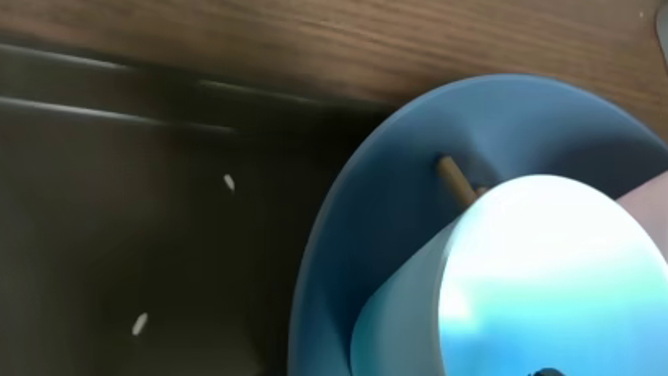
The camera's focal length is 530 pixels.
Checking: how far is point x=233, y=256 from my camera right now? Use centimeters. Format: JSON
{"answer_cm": 18.7}
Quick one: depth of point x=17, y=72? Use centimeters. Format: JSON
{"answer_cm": 18.1}
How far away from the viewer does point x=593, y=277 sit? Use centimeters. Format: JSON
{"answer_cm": 14.3}
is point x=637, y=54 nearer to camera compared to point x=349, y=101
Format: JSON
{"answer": false}
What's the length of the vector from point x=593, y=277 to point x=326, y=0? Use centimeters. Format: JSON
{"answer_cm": 16.4}
